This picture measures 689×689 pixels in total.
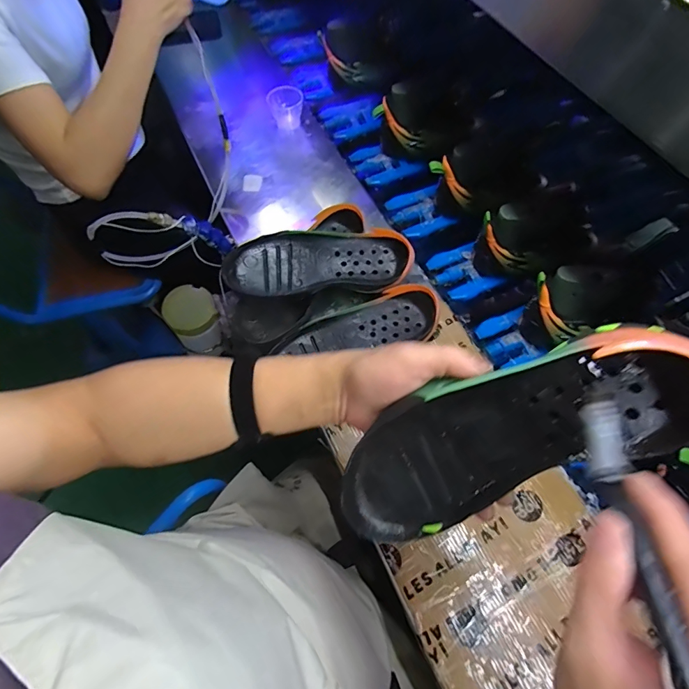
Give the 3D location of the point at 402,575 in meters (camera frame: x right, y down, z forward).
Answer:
(0.062, 0.250, 0.458)

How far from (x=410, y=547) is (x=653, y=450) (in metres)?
0.284

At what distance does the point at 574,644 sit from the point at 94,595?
9.18 inches

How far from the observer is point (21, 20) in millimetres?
566

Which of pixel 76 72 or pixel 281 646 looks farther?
pixel 76 72

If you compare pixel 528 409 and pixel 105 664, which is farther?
pixel 528 409

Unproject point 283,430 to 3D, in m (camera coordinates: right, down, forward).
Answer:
(-0.053, 0.075, 0.367)

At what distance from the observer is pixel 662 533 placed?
18.8 cm

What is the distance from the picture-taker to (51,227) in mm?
1117

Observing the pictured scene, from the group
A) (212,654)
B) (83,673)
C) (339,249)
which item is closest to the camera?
(83,673)

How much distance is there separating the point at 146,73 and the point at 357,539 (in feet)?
2.228

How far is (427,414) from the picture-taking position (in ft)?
1.034

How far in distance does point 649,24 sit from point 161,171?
3.697 ft

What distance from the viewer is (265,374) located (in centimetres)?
35.8

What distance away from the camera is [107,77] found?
55.3cm

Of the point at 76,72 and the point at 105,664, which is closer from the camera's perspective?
the point at 105,664

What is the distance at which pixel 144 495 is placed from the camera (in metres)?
0.647

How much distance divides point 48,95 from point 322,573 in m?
0.696

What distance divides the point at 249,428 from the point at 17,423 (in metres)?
0.406

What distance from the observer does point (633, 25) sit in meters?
0.756

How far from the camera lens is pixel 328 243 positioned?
1.973 ft

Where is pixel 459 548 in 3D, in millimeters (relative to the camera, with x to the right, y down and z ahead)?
(126, 225, 467)

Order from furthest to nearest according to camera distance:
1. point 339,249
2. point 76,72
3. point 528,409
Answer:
point 76,72
point 339,249
point 528,409
